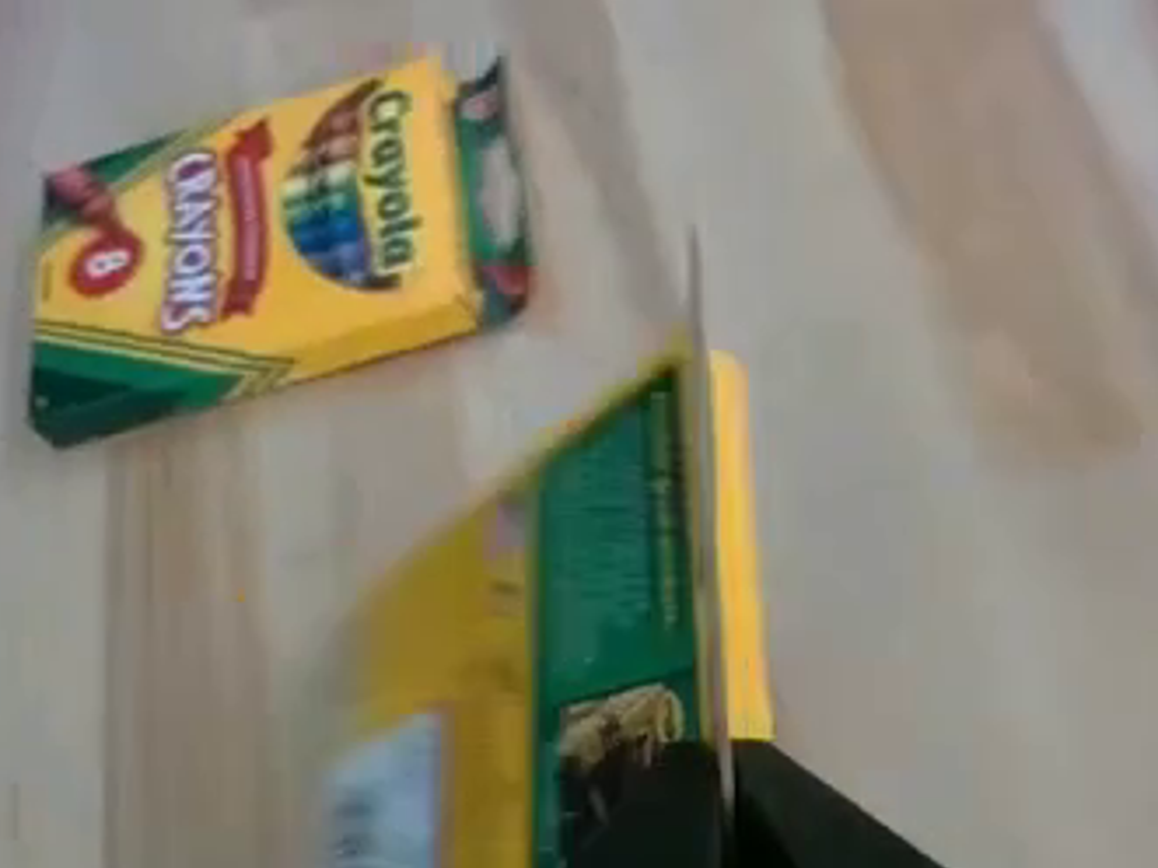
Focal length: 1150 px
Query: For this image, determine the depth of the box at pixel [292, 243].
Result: ~236 millimeters
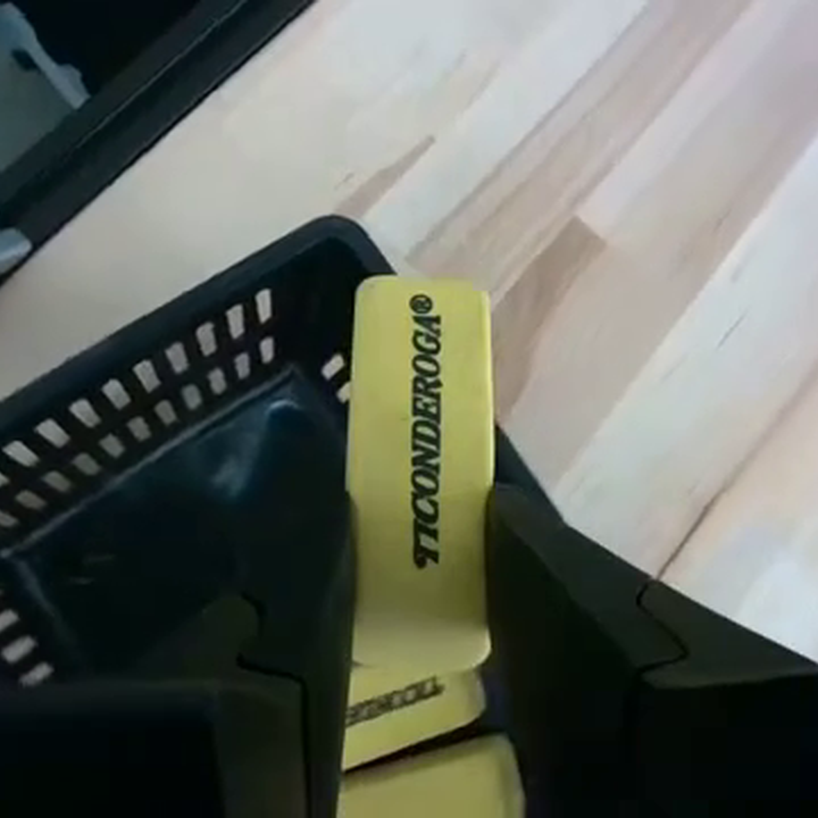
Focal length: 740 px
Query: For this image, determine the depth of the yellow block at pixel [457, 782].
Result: ~174 millimeters
